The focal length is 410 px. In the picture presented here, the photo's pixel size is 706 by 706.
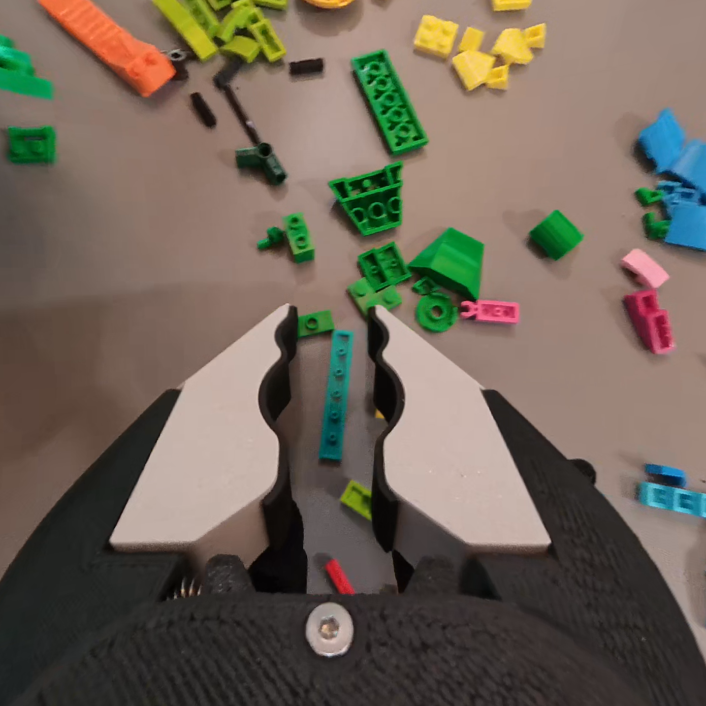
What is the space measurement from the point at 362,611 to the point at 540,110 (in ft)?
0.683

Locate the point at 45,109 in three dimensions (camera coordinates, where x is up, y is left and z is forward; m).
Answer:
(0.103, 0.130, 0.163)

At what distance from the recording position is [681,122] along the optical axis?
0.618ft

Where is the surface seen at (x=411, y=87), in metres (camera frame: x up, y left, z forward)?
(0.118, -0.025, 0.180)

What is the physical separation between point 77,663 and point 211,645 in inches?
0.59

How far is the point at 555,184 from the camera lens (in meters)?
0.178

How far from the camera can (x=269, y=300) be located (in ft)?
0.521

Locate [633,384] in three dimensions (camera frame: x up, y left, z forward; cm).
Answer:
(-1.2, -10.8, 16.5)

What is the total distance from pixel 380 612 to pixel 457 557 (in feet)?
0.059

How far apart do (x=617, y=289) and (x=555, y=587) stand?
14.9 cm

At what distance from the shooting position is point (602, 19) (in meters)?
0.195

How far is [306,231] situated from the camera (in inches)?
6.07

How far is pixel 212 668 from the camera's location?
47mm

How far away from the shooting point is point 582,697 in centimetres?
4.7

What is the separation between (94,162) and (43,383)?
9.1cm

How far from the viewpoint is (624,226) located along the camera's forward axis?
17.7 centimetres

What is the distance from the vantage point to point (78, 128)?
163mm

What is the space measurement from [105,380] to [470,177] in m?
0.168
